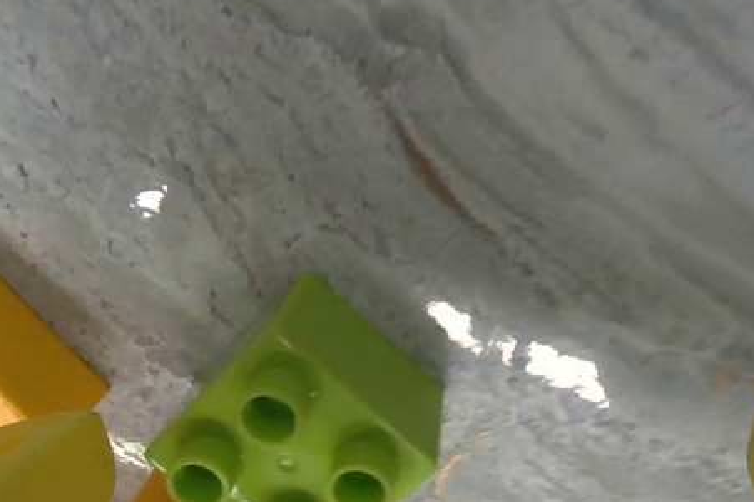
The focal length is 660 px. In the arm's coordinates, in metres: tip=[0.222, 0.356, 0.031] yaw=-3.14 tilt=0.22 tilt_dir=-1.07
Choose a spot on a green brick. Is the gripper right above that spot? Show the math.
Green brick: pixel (301, 427)
Going straight down, the gripper lands at: (433, 422)
Offset right in the image ≈ -0.017 m
Offset up in the image ≈ 0.003 m
Image right, in the arm's axes = (cos(yaw), sin(yaw)) = (cos(-3.14), sin(-3.14)) = (-1.000, -0.002)
Image up, in the arm's axes = (-sin(yaw), cos(yaw)) = (0.002, -1.000)
Move = offset right * image right + offset up * image up = -0.017 * (-1.000, -0.002) + 0.003 * (0.002, -1.000) = (0.017, -0.003) m
Target = tip + move = (0.222, 0.356) + (0.017, -0.003) = (0.239, 0.353) m
Length of the move = sqrt(0.017^2 + (-0.003)^2) = 0.017 m
Lined up (within 0.02 m)? 0.017 < 0.02, so yes
